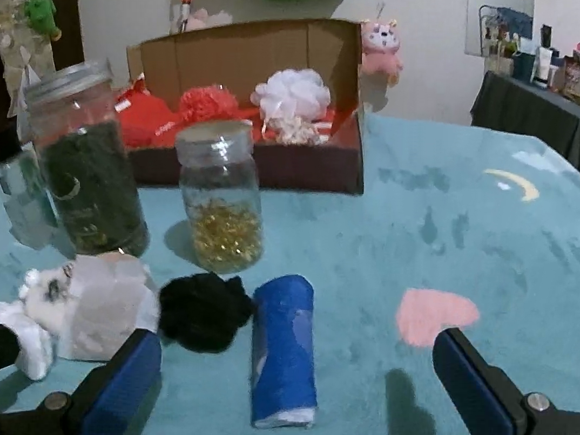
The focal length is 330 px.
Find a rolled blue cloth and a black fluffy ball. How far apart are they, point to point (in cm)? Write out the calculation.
Rolled blue cloth: at (284, 348), depth ≈ 12.7 cm
Black fluffy ball: at (203, 313), depth ≈ 13.7 cm
Offset across the image ≈ 3.7 cm
Depth offset = 13.7 − 12.7 = 1.0 cm
Straight-line distance = √(offset across the image² + depth offset²) = √(3.7² + 1.0²) = 3.8 cm
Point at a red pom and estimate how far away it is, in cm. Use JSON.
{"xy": [203, 106], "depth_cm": 39.4}
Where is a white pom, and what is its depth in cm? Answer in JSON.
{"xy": [292, 92], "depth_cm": 38.0}
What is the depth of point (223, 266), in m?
0.187
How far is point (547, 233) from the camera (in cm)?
20.8
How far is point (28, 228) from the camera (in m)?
0.200
